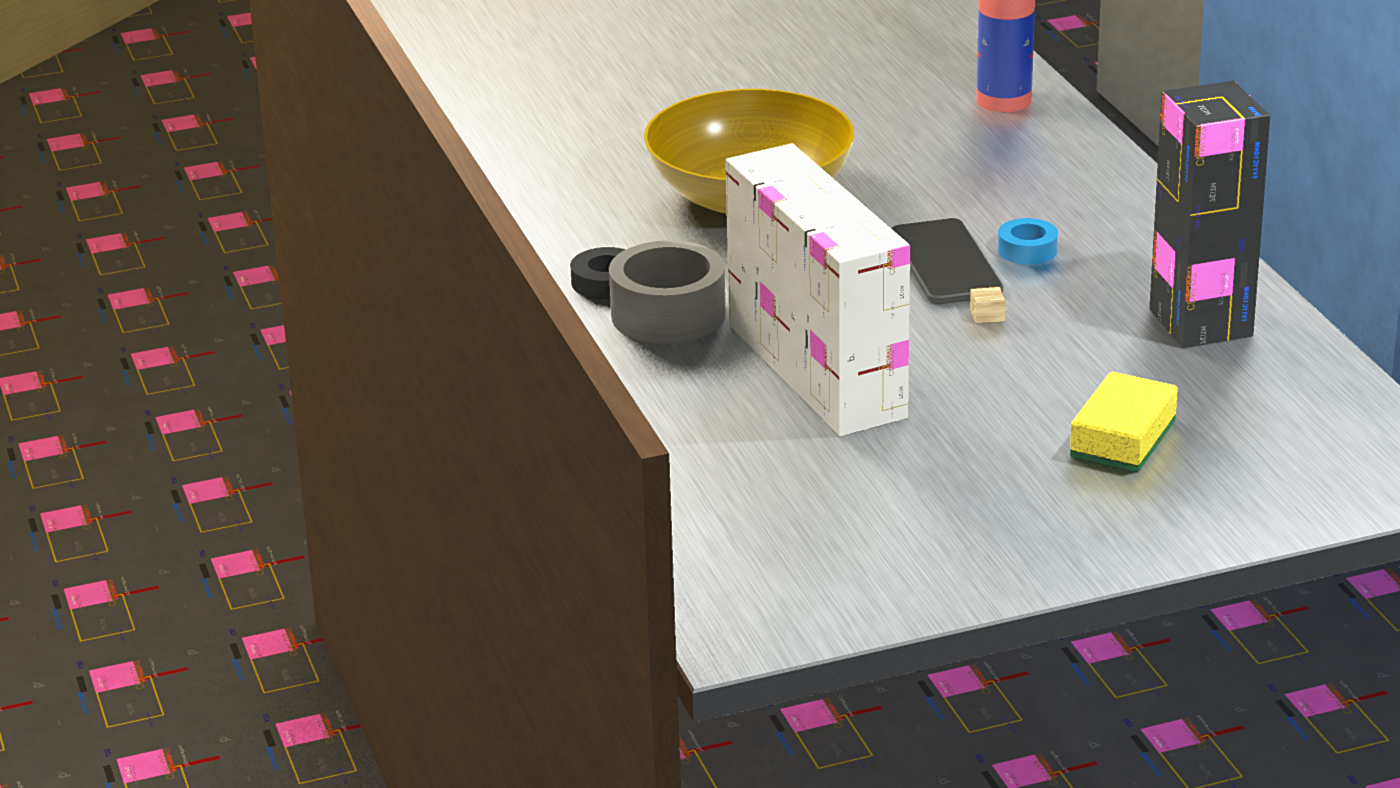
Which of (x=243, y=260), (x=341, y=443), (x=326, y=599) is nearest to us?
(x=341, y=443)

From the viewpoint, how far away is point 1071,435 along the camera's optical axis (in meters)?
2.495

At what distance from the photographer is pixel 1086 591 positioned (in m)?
2.340

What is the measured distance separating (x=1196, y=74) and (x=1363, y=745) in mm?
1432

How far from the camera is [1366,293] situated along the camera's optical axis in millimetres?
4154

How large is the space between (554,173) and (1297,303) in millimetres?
723

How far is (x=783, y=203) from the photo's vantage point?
8.361 ft

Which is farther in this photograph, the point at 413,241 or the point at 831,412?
the point at 413,241

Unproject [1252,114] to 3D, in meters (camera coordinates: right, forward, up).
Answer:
(0.457, 2.560, 0.231)

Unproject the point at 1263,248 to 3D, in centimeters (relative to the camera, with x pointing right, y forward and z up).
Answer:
(80.4, 441.6, 20.8)

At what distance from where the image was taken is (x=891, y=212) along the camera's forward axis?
288.3 centimetres

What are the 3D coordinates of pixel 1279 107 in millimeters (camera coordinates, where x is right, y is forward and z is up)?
(803, 4289, 397)

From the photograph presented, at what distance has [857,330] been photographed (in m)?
2.498

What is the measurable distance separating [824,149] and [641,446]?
86.3cm

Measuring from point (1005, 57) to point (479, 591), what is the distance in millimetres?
763

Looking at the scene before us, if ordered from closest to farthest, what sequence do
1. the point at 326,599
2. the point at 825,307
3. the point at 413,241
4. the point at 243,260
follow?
the point at 825,307, the point at 413,241, the point at 326,599, the point at 243,260

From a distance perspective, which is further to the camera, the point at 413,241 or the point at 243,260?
the point at 243,260

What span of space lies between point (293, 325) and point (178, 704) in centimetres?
48.4

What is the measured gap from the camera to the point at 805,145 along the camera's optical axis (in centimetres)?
295.5

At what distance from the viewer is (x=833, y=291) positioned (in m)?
2.482

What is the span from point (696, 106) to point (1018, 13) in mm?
330

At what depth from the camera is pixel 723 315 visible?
8.888 feet

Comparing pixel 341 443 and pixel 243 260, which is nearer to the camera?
pixel 341 443
